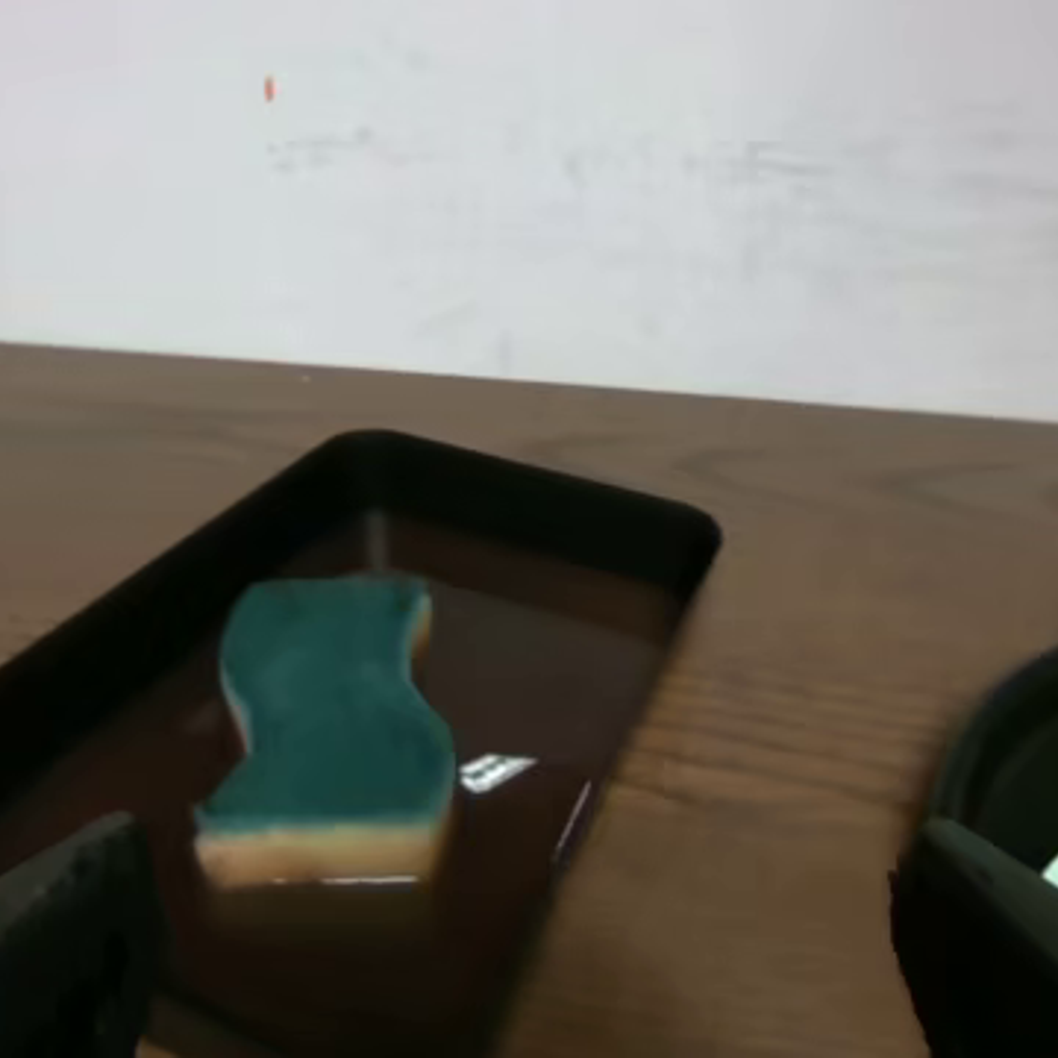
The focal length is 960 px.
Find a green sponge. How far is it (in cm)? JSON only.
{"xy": [330, 806], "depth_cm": 27.4}
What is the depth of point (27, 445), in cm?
51.1
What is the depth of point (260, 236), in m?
0.58
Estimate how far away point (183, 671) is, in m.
0.36
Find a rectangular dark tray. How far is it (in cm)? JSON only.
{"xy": [565, 559], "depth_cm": 43.4}
